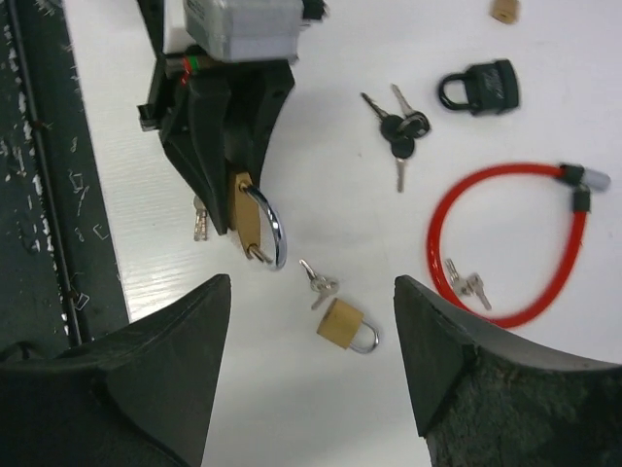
1. the smaller brass padlock at x=342, y=321 how wide
Roughly is fine. Don't use digits.
Four centimetres.
2. What's the camera's distance to the silver key at x=199, y=238? Roughly is fine. Don't use digits.
Thirty-three centimetres.
3. Camera-to-smaller brass padlock at x=342, y=321 range? Roughly is fine. Don't use digits.
Thirty-four centimetres.
